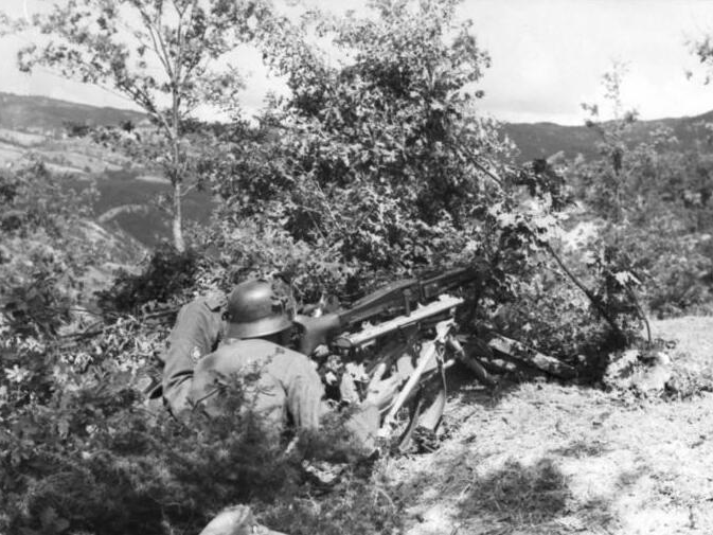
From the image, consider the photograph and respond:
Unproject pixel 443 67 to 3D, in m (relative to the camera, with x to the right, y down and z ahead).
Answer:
(0.97, -2.24, 8.47)

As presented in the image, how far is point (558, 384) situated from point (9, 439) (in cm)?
518

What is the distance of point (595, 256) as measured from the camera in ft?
22.6

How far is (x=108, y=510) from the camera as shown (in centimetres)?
343

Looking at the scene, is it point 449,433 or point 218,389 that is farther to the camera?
point 449,433

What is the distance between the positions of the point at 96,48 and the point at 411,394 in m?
20.2

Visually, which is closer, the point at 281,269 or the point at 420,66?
the point at 281,269

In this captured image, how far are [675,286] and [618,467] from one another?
70.0ft

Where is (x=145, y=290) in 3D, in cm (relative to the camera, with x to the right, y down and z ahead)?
(-244, 27, 877)

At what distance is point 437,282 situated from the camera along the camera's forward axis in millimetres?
6369

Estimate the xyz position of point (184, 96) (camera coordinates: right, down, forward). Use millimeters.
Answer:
(-5469, -5435, 24157)

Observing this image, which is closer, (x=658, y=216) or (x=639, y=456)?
(x=639, y=456)

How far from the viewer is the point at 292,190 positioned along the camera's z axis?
811cm

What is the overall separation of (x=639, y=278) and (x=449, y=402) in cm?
206

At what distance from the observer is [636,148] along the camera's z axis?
40667mm

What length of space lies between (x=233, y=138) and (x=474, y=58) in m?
4.22

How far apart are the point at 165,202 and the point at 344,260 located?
17.8 m

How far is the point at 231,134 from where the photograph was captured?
11.8 metres

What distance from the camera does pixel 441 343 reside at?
6229 mm

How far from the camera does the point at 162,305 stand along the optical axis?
7.34m

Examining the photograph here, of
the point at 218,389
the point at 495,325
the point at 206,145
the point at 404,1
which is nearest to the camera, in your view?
the point at 218,389

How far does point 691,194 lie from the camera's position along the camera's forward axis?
2848 inches

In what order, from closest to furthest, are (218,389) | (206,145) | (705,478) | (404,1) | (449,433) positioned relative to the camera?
(218,389) < (705,478) < (449,433) < (404,1) < (206,145)
